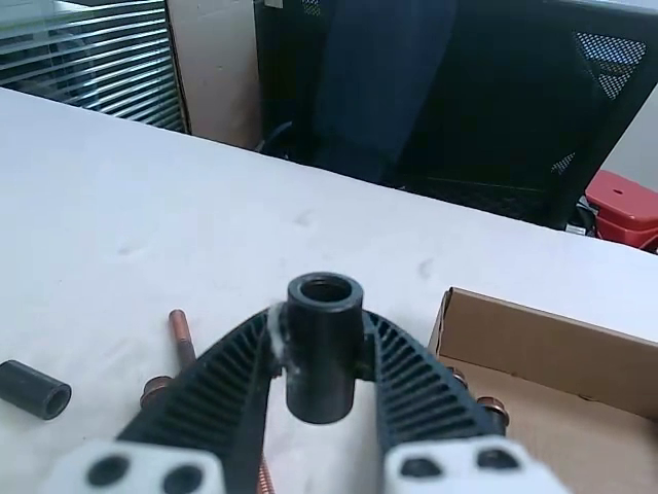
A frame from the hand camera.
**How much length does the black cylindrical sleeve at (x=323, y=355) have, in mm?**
close to 40 mm

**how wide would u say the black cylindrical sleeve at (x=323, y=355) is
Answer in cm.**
Close to 1.9 cm.

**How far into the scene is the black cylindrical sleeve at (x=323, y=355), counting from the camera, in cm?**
Approximately 11.5 cm.

